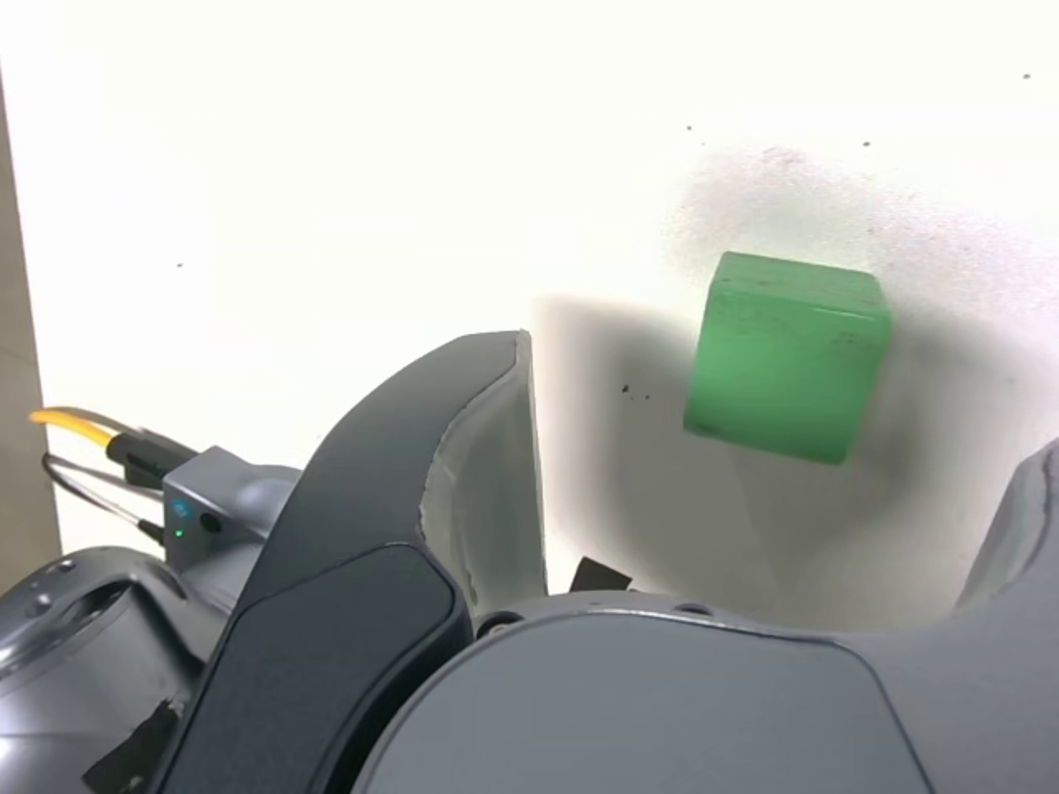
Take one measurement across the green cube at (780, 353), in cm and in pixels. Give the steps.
Real span ≈ 4.0 cm
Edges: (700, 335), (875, 375)
Span in the image = √((875 - 700)² + (375 - 335)²) = 180 px
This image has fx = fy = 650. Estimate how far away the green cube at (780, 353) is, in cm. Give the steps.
Depth = focal length · real span / span in the image = 650 · 4.0 / 180 = 14.4 cm
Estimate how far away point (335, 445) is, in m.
0.09
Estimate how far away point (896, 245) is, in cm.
16.8
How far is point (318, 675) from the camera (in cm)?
6.3
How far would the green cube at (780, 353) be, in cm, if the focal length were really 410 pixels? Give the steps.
Depth = focal length · real span / span in the image = 410 · 4.0 / 180 = 9.1 cm
